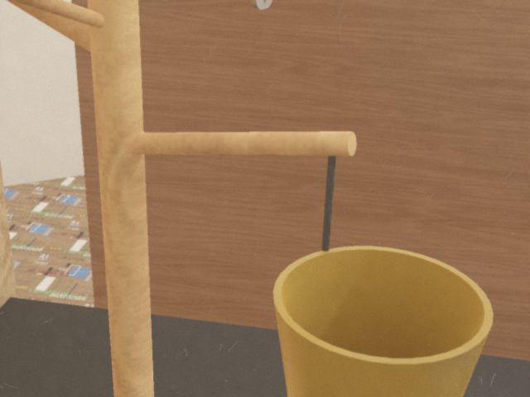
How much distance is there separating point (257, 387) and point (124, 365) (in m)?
0.179

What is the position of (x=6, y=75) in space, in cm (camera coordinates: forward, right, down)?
(300.9, -104.9, -49.8)

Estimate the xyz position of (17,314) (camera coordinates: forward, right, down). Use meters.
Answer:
(0.621, -0.207, 0.097)

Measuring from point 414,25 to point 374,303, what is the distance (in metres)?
0.450

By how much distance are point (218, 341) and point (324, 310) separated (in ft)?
0.946

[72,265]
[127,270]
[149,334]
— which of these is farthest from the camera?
[72,265]

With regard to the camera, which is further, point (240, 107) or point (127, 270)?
point (240, 107)

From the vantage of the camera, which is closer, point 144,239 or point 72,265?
point 144,239

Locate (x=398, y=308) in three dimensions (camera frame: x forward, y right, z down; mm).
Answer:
(323, 58, 48)

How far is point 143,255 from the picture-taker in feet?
1.198

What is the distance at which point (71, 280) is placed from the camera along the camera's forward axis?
2489 millimetres

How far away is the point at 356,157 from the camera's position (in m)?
0.774

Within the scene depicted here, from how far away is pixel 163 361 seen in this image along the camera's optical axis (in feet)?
1.869

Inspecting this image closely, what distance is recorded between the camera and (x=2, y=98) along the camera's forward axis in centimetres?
303.7

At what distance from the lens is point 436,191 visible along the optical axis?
2.541ft

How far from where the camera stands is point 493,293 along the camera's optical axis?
0.811m

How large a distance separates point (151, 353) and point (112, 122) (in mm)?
132

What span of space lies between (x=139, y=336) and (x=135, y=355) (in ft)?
0.037

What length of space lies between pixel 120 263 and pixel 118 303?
0.024 meters

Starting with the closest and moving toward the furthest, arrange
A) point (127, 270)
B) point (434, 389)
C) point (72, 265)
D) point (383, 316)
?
point (434, 389)
point (383, 316)
point (127, 270)
point (72, 265)

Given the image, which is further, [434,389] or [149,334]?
[149,334]

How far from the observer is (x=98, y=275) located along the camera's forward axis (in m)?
0.890

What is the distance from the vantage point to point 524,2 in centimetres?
68.6
